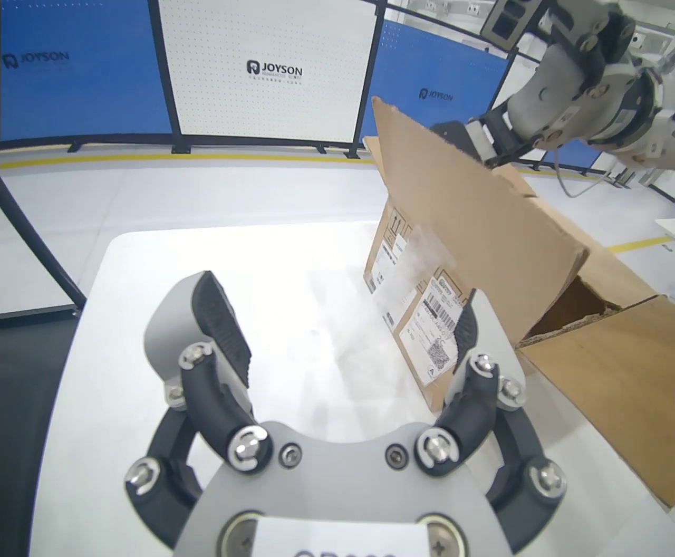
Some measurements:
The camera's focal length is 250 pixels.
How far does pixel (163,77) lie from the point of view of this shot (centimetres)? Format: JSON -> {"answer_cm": 165}
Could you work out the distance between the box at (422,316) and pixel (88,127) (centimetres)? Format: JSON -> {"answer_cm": 267}
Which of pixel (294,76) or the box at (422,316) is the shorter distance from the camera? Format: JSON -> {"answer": "box at (422,316)"}
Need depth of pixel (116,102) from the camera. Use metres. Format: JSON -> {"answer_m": 1.64}
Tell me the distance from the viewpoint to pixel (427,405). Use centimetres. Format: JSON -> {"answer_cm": 31}
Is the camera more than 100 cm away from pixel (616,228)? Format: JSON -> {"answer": true}
